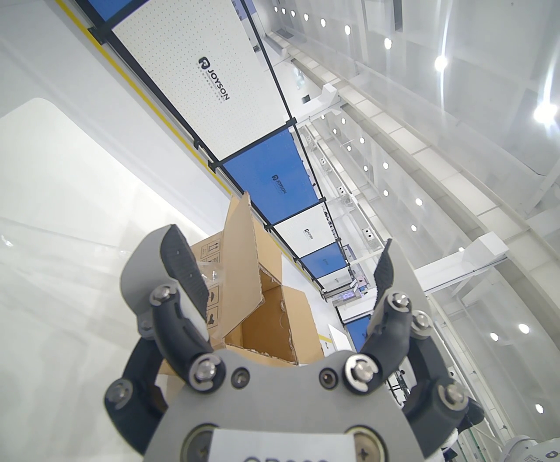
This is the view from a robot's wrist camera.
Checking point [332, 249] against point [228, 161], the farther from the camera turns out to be point [332, 249].
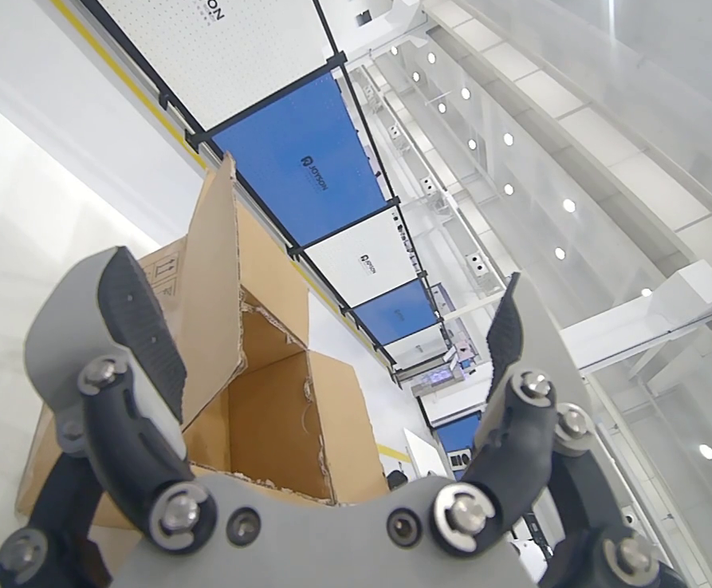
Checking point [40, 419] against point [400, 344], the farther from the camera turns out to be point [400, 344].
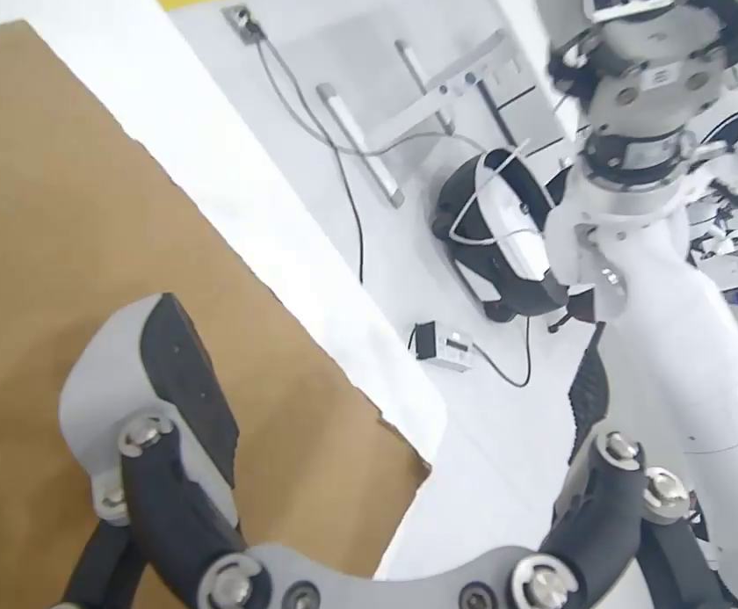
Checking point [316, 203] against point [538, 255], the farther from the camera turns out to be point [538, 255].
